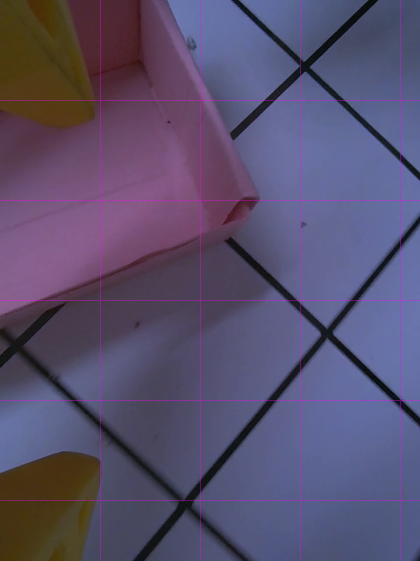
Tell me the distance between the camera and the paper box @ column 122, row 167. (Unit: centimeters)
Looks like 16 cm.

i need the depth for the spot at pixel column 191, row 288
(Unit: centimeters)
The depth is 16 cm.

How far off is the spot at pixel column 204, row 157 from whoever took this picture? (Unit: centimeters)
It's about 14 cm away.

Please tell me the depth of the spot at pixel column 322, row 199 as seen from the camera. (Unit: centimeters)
The depth is 18 cm.

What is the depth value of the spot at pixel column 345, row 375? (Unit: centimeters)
Looks like 17 cm.

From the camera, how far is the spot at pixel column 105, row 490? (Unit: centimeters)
Somewhere near 15 cm.

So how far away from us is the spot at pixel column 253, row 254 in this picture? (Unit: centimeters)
The camera is 17 cm from the spot at pixel column 253, row 254.

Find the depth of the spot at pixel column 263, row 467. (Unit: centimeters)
Somewhere near 15 cm.

